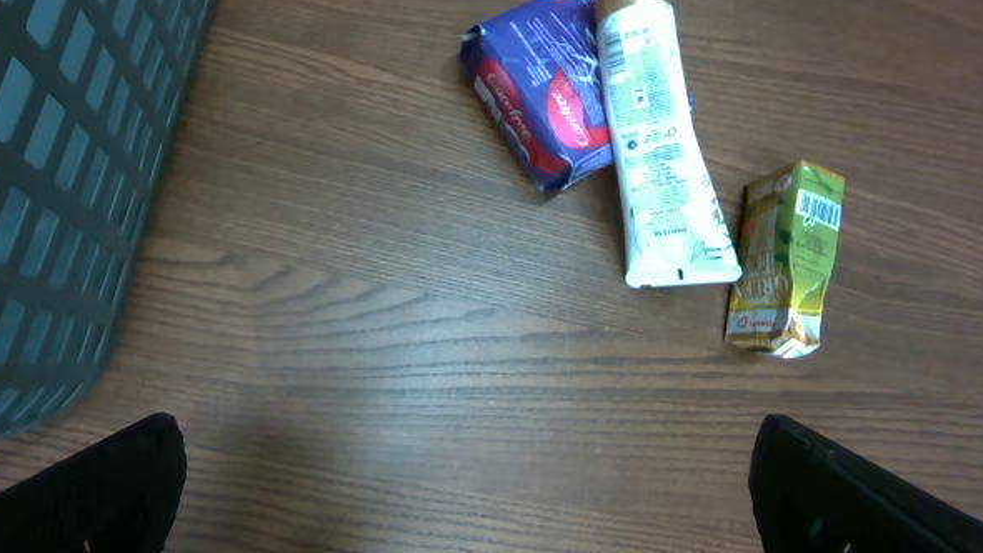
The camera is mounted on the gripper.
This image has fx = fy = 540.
Horizontally speaking, is the packet located at (792, 225) right of the tool tip? Yes
In gripper-forward terms, how far away is the packet located at (792, 225) from the tips in centimeters? 27.3 cm
